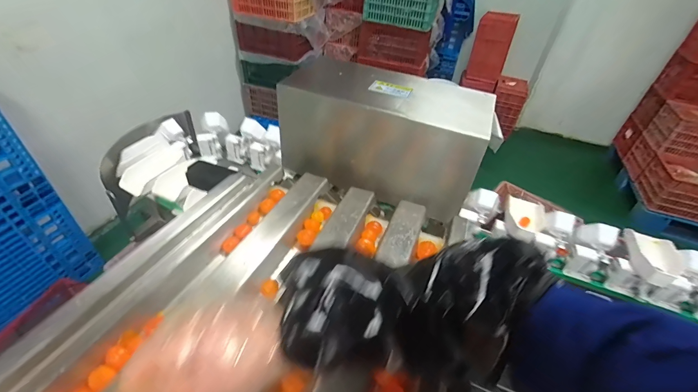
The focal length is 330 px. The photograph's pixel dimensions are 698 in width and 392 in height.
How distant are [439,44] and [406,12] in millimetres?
657

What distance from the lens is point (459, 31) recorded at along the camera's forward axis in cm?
250.5

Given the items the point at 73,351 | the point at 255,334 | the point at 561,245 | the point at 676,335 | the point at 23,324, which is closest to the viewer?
the point at 676,335

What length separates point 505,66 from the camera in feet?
8.11

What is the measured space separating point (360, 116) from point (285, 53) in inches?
67.84

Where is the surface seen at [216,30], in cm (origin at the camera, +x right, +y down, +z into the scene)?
(-85.2, -106.7, 209.1)

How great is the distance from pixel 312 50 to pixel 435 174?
5.932 ft

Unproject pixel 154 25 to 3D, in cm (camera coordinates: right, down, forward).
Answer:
(-116.8, -102.1, 195.3)

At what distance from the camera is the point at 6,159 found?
113.6 cm

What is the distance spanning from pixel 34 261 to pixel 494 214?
172.3 centimetres

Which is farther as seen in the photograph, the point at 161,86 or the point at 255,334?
the point at 161,86

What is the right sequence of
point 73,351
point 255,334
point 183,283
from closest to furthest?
point 255,334 < point 73,351 < point 183,283

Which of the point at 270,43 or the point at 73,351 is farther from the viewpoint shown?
the point at 270,43

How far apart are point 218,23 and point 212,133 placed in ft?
4.42

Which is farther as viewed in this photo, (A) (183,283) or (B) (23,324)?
(B) (23,324)

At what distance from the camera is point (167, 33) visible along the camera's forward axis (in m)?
2.00

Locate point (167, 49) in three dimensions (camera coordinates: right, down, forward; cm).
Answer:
(-113.5, -91.6, 203.4)

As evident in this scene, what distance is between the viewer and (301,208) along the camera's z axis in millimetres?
585

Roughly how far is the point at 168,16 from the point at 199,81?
40.1 centimetres

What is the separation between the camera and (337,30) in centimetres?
236.9

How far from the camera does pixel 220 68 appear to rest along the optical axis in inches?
87.88

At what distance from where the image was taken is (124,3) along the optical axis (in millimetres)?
1813

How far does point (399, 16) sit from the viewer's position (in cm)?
208.2
